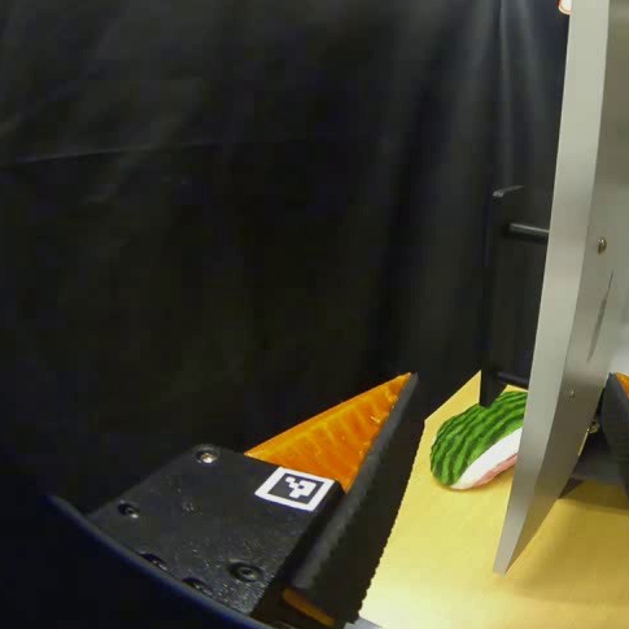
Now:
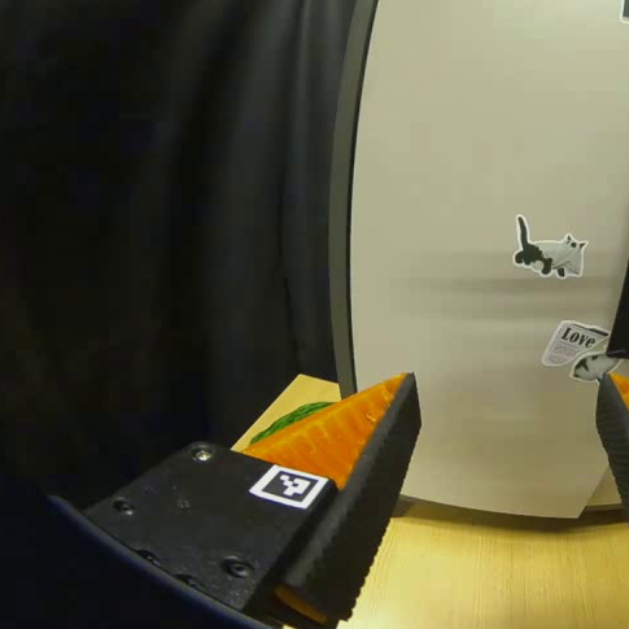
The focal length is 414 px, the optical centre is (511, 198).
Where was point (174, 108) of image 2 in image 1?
[385, 122]
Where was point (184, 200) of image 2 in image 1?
[395, 204]
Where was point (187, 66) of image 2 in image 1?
[395, 84]
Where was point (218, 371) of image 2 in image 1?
[404, 359]
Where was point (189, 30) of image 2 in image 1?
[393, 51]
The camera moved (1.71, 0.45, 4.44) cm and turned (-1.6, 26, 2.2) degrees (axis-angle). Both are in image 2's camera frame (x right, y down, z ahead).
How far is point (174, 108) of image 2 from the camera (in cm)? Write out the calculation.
Same point in image 1: (385, 122)
Lens distortion: too large to triangulate
Depth ≈ 45.0 cm
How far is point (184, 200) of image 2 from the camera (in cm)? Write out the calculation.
Same point in image 1: (395, 204)
Lens distortion: too large to triangulate
Depth ≈ 48.8 cm
